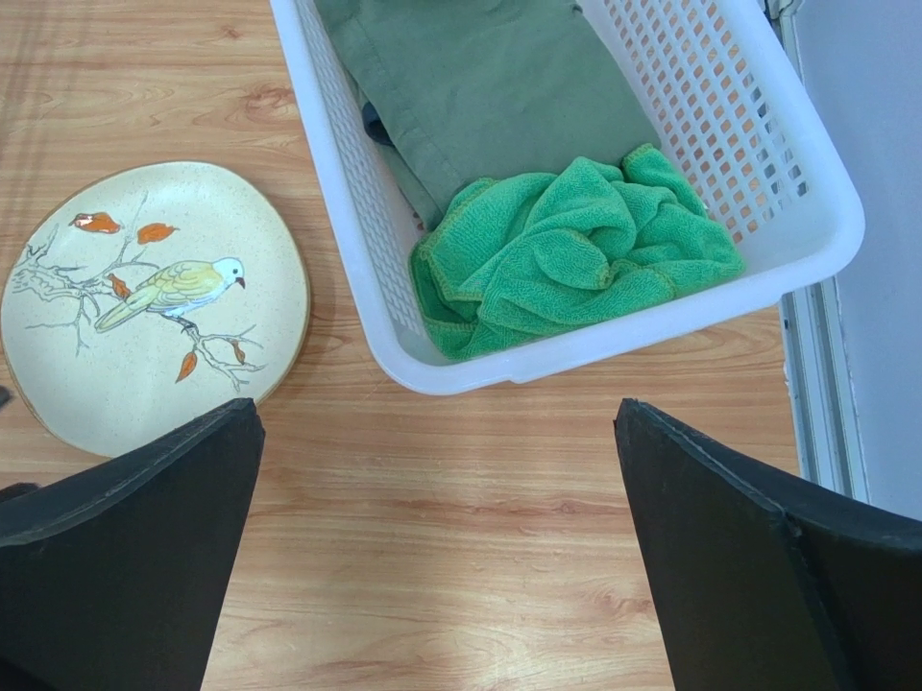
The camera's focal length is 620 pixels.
**Question:** The gripper needs to line up with the bird drawing near <141, 302>; what side-to-side move does that take, in inches? A rough figure will do.
**Answer:** left: 8 in

**Question:** Check whether the white lattice basket near <642, 324> sits less than 4 in away from the jaw tips. True or false?
**Answer:** false

**Question:** Can you tell how far the bird drawing near <141, 302> is from the camera, in inches? A rough figure will do.
**Answer:** 16 in

